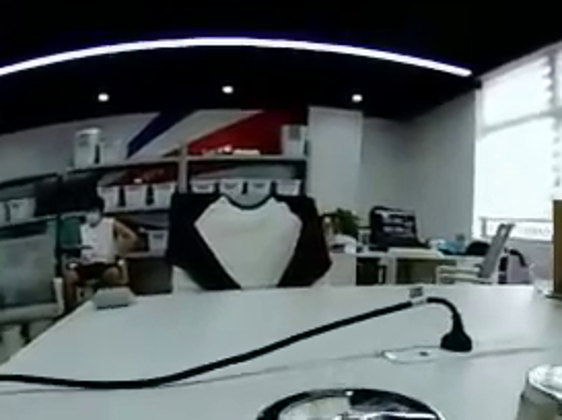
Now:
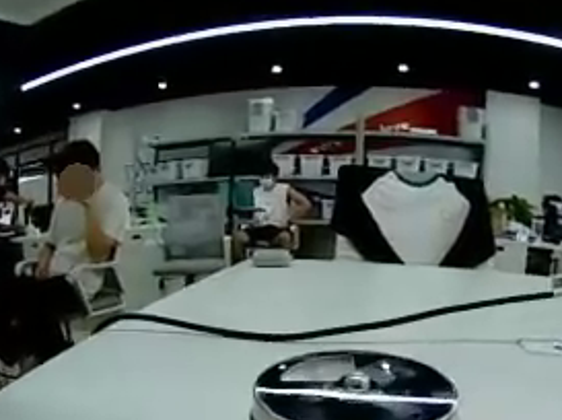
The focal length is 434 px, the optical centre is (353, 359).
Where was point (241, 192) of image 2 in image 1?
[69, 230]
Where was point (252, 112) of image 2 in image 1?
[77, 144]
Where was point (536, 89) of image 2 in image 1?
[359, 102]
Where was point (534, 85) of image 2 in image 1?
[357, 98]
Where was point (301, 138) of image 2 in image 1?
[125, 169]
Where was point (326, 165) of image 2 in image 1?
[150, 195]
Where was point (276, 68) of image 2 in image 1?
[103, 96]
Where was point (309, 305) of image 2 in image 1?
[165, 344]
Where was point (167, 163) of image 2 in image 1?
out of view
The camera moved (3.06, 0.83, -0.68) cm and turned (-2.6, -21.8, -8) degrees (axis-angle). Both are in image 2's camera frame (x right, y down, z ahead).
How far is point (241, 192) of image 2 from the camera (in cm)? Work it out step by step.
In image 1: (69, 230)
Lens distortion: too large to triangulate
Depth by eye ≈ 357.9 cm
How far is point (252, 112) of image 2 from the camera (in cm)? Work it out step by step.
In image 1: (77, 144)
Lens distortion: too large to triangulate
Depth by eye ≈ 449.6 cm
